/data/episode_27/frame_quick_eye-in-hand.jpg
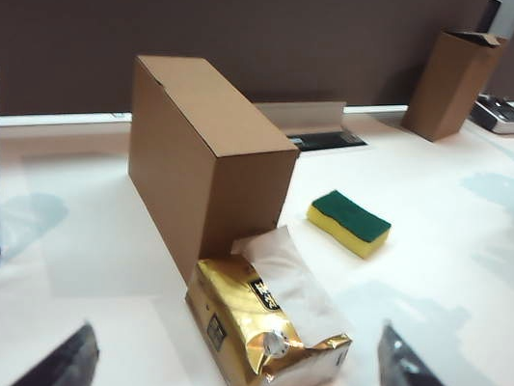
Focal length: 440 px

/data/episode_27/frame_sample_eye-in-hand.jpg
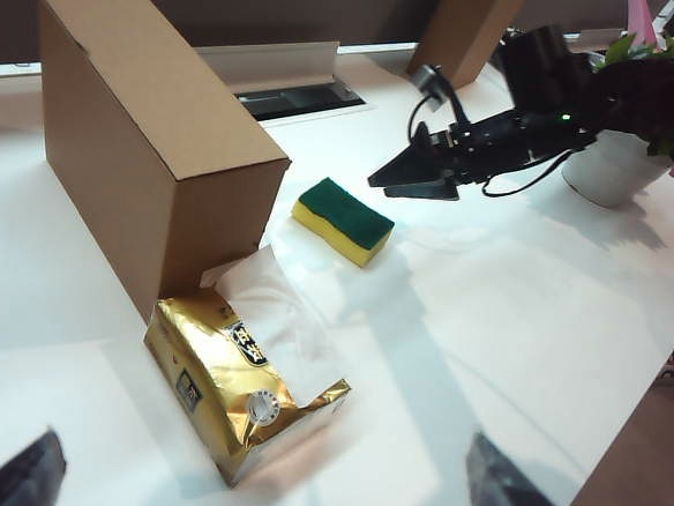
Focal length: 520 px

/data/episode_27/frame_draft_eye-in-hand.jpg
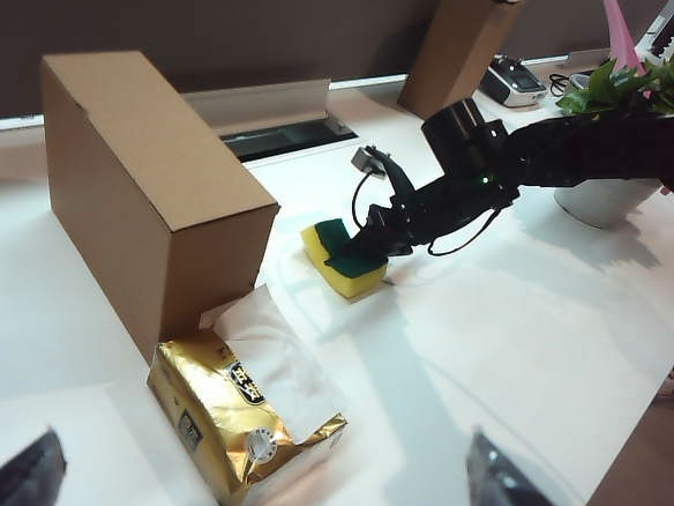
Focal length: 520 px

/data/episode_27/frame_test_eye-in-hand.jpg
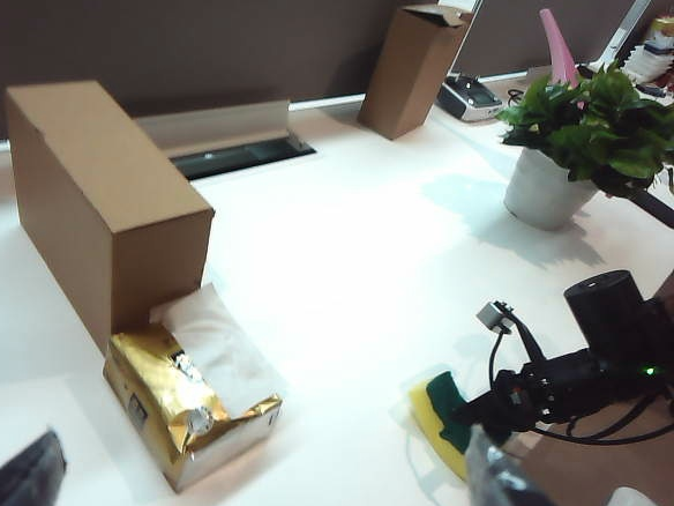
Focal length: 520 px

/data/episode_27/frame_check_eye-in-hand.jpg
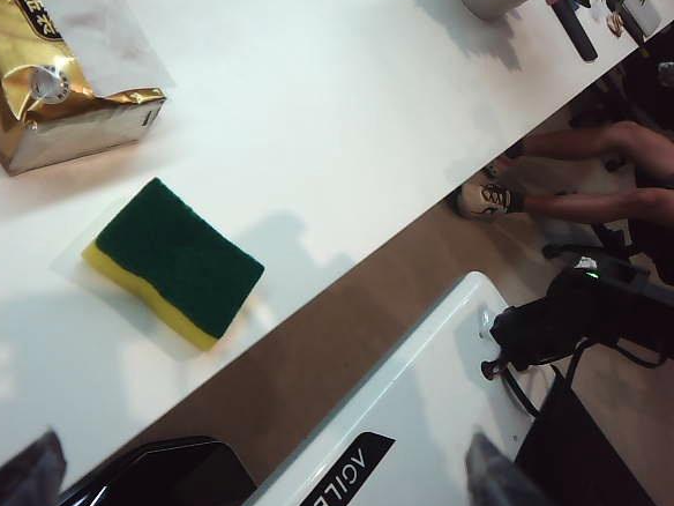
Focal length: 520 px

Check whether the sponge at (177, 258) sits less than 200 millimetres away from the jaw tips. no
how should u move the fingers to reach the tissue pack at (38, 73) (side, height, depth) left: 153 millimetres, up: 17 millimetres, forward: 247 millimetres
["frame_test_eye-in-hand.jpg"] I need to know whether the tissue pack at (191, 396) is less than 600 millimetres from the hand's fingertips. yes
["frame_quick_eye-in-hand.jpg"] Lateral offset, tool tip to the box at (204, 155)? left: 61 millimetres
